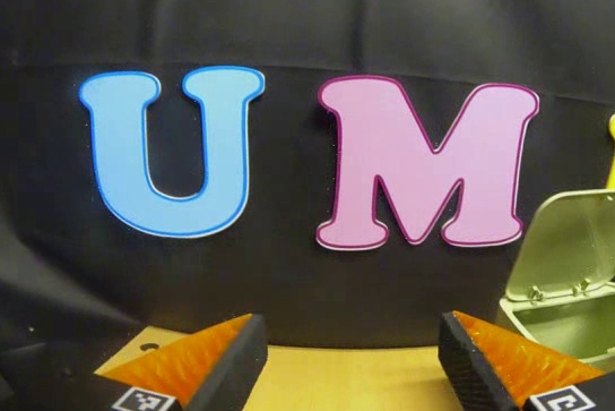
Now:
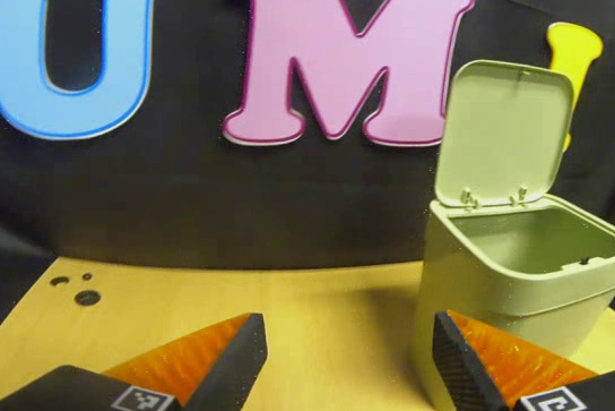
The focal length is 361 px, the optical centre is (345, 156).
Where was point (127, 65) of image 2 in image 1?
[228, 178]
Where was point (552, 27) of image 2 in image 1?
[613, 118]
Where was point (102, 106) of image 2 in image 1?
[206, 212]
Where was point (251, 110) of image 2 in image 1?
[341, 221]
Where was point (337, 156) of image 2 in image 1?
[417, 258]
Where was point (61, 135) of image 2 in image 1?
[169, 233]
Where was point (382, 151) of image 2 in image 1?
[458, 252]
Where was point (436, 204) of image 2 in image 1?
[505, 300]
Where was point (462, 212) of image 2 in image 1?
[528, 305]
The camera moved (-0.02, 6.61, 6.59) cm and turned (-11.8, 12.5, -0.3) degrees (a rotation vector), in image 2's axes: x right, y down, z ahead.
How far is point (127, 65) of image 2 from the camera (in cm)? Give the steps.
In image 1: (228, 178)
Lens distortion: too large to triangulate
Depth ~ 39.4 cm
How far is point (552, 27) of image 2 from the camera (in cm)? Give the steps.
In image 1: (613, 118)
Lens distortion: too large to triangulate
Depth ~ 55.0 cm
